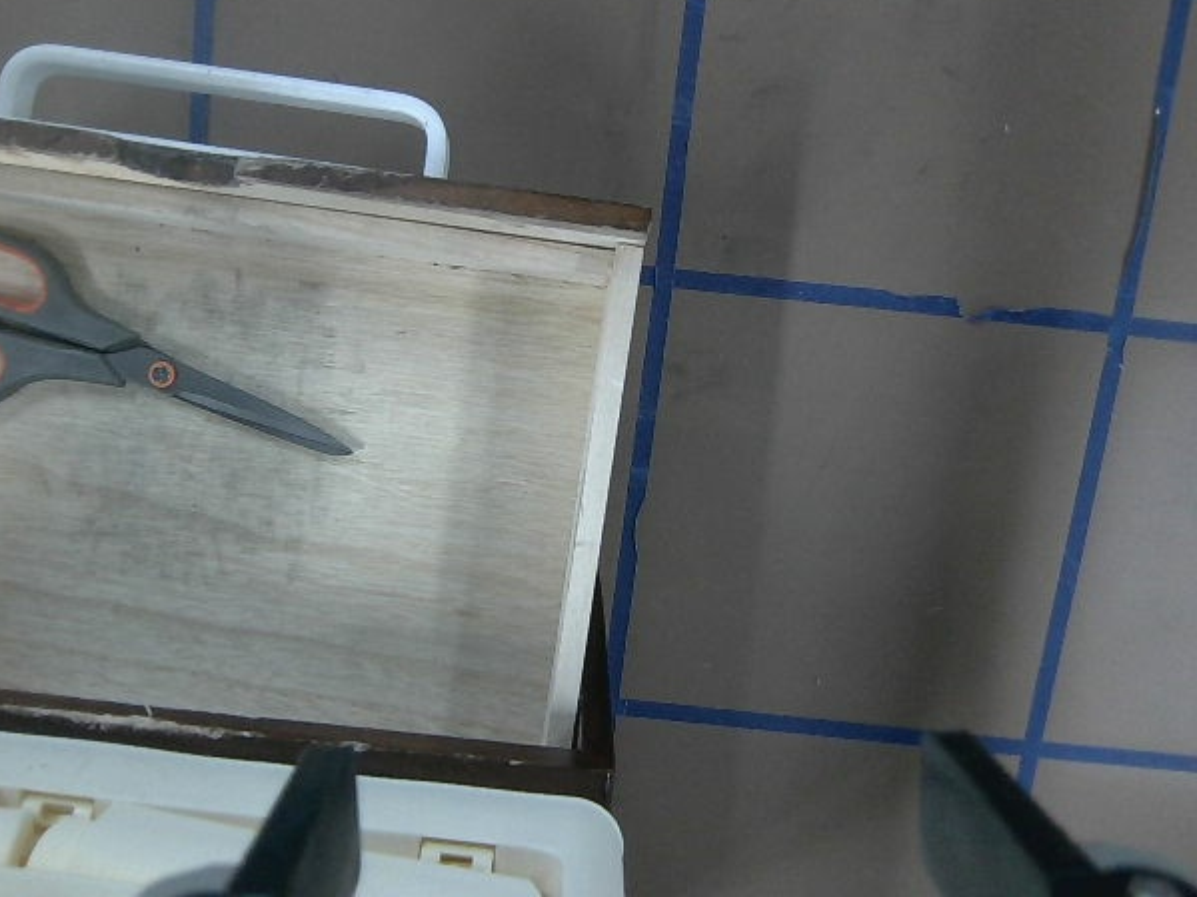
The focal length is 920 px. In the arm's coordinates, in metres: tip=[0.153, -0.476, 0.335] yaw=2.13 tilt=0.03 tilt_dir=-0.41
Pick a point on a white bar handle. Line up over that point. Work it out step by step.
White bar handle: at (36, 62)
Where the gripper would land: (611, 524)
Error right in the image ≈ -0.210 m
Error up in the image ≈ 0.173 m
Image right, in the arm's axes = (cos(yaw), sin(yaw)) = (cos(2.13), sin(2.13)) = (-0.531, 0.848)
Image up, in the arm's axes = (-sin(yaw), cos(yaw)) = (-0.848, -0.531)
Move = error right * image right + error up * image up = -0.210 * (-0.531, 0.848) + 0.173 * (-0.848, -0.531) = (-0.035, -0.270) m
Target = tip + move = (0.153, -0.476) + (-0.035, -0.270) = (0.118, -0.746) m
Distance to move = sqrt((-0.035)^2 + (-0.270)^2) = 0.272 m
Lined up before the move (within 0.02 m)? 0.272 >= 0.02, so no
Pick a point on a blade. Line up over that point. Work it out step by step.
Blade: at (148, 368)
Where the gripper would land: (611, 524)
Error right in the image ≈ -0.187 m
Error up in the image ≈ 0.058 m
Image right, in the arm's axes = (cos(yaw), sin(yaw)) = (cos(2.13), sin(2.13)) = (-0.531, 0.848)
Image up, in the arm's axes = (-sin(yaw), cos(yaw)) = (-0.848, -0.531)
Move = error right * image right + error up * image up = -0.187 * (-0.531, 0.848) + 0.058 * (-0.848, -0.531) = (0.050, -0.189) m
Target = tip + move = (0.153, -0.476) + (0.050, -0.189) = (0.203, -0.665) m
Distance to move = sqrt(0.050^2 + (-0.189)^2) = 0.196 m
Lined up before the move (within 0.02 m)? 0.196 >= 0.02, so no
